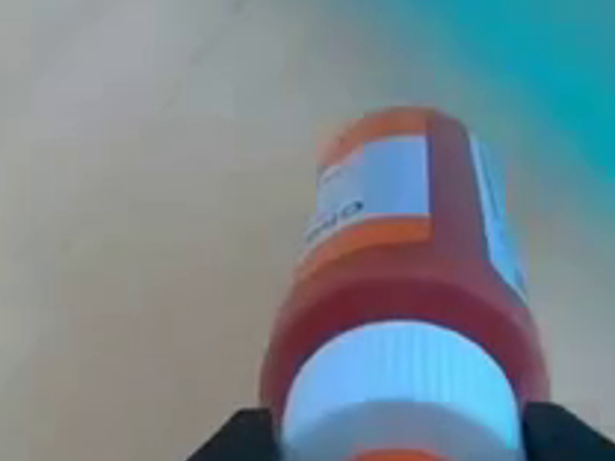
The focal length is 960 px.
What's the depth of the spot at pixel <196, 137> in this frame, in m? 0.275 meters.
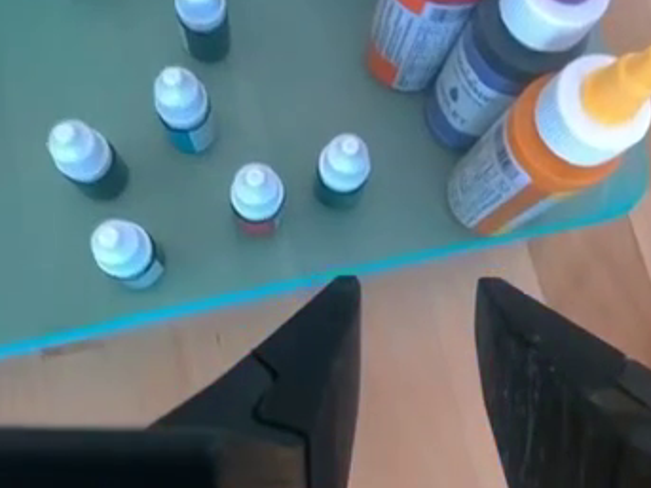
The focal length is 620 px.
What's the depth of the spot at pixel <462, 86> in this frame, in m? 0.207 meters.
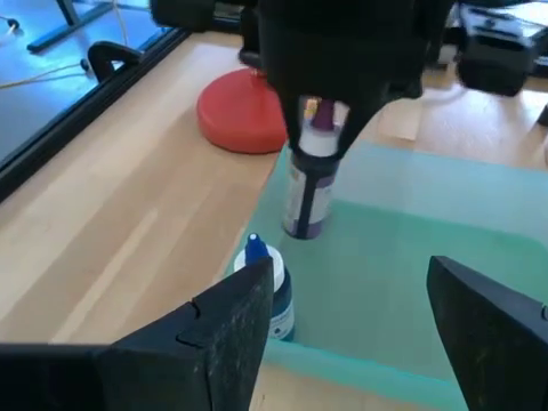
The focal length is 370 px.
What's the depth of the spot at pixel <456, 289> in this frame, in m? 0.083 meters.
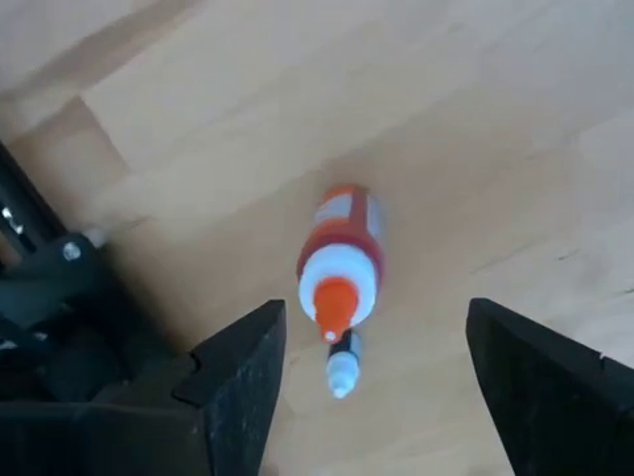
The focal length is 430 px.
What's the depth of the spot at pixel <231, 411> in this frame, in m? 0.068 meters.
